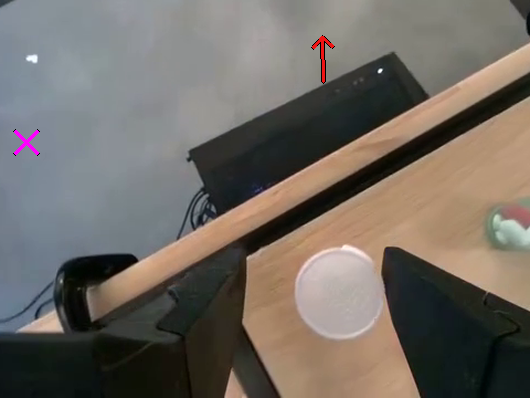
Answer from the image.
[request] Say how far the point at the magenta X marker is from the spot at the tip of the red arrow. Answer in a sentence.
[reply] I get 104.5 centimetres.
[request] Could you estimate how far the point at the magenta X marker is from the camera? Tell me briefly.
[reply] Roughly 123.5 centimetres from the viewpoint.
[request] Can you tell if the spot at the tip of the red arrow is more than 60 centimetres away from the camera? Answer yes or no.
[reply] Yes
